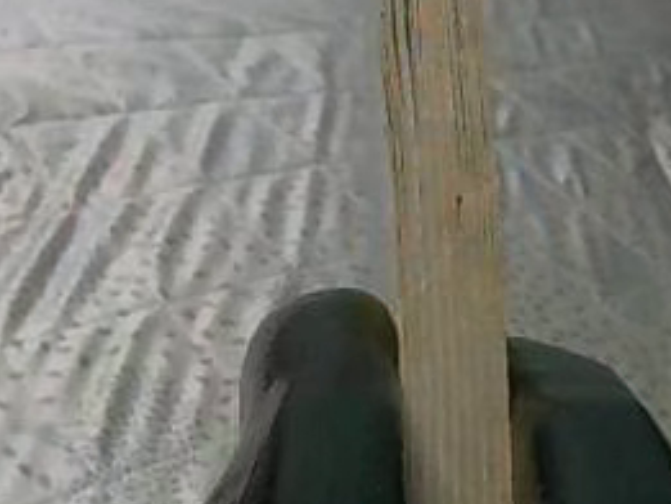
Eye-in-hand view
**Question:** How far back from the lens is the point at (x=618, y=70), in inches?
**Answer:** It's roughly 43.7 inches from the lens.

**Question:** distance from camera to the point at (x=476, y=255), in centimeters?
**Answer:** Roughly 8.0 centimeters from the viewpoint.

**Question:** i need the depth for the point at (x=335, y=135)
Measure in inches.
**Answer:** Estimated at 32.6 inches.

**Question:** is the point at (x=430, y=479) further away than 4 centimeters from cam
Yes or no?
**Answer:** yes

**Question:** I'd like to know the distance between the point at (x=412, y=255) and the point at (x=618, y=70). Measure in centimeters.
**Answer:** About 108.8 centimeters apart.

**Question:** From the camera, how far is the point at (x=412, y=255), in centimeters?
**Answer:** Close to 8.0 centimeters.

